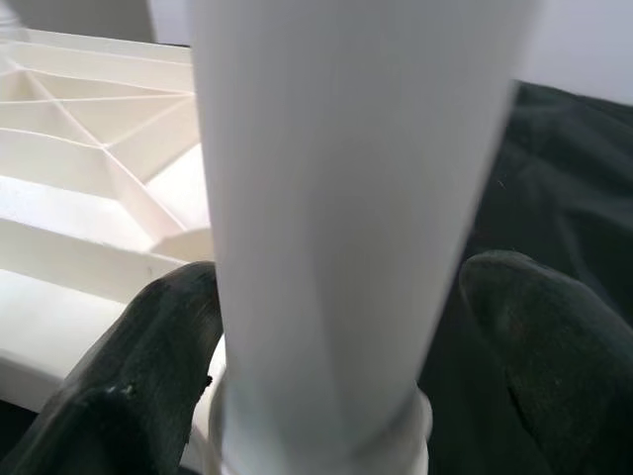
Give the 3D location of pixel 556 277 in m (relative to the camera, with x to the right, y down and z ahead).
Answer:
(0.047, 0.009, 0.078)

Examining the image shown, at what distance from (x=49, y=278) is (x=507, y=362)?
17.2cm

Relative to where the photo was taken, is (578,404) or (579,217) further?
(579,217)

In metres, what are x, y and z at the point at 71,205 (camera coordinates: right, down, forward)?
(-0.131, -0.014, 0.213)

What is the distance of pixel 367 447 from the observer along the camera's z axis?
0.075 m

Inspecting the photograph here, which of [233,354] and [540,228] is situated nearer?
[233,354]

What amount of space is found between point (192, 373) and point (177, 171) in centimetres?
19.9

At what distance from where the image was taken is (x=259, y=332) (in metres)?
0.064

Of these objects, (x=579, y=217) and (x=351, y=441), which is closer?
(x=351, y=441)

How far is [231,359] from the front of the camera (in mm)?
76

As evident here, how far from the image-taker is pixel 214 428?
0.282 ft

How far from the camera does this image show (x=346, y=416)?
0.230 feet

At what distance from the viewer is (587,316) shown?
6.7 centimetres

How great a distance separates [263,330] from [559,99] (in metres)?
0.435

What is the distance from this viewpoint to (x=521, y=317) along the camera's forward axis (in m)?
0.076

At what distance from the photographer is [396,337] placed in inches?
2.55

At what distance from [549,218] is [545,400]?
212mm

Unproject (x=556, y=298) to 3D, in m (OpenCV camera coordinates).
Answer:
(0.043, 0.012, 0.072)

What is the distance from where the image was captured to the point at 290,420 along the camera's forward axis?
0.071 m

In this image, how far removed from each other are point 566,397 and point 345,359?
3.6 cm
